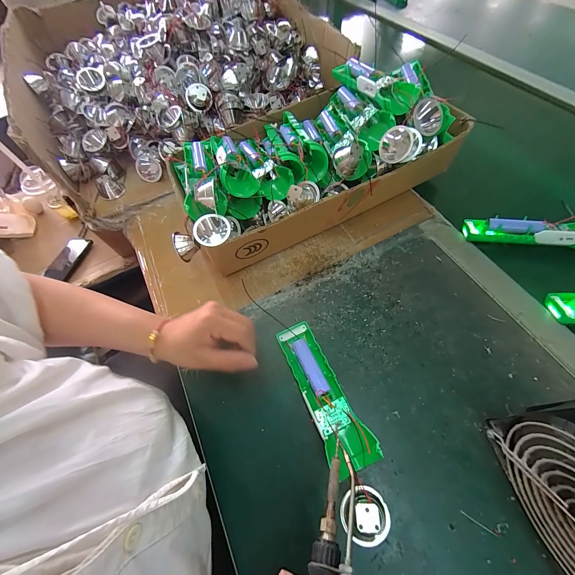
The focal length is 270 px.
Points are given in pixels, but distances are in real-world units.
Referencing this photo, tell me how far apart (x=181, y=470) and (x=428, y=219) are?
0.42m

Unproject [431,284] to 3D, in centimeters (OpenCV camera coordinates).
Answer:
(18.9, -0.5, 35.8)

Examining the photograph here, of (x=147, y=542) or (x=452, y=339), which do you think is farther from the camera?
(x=452, y=339)

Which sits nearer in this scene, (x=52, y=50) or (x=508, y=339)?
(x=508, y=339)

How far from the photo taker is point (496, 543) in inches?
9.27

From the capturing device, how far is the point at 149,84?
1.503 ft

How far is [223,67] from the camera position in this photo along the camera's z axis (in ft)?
1.51

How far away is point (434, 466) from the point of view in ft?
0.88

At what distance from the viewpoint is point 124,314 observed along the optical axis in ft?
0.98

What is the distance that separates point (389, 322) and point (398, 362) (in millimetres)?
50

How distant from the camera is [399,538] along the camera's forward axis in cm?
24.8

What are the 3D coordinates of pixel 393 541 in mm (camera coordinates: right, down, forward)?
(96, 230, 247)

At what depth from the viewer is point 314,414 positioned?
28.3 cm

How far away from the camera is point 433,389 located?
0.982 feet

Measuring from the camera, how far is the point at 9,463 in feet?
0.49

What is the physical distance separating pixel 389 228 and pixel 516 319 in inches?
7.45

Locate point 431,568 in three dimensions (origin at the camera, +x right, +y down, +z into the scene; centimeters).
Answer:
(12.4, 24.2, 23.4)

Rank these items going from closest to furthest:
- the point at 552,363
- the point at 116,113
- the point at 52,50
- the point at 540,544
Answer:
the point at 540,544
the point at 552,363
the point at 116,113
the point at 52,50

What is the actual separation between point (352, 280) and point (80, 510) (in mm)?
335

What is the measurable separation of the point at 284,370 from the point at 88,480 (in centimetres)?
20.4

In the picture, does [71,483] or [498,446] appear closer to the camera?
[71,483]

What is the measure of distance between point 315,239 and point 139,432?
12.35 inches

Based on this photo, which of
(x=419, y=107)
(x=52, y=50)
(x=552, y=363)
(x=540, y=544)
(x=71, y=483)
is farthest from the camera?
(x=52, y=50)
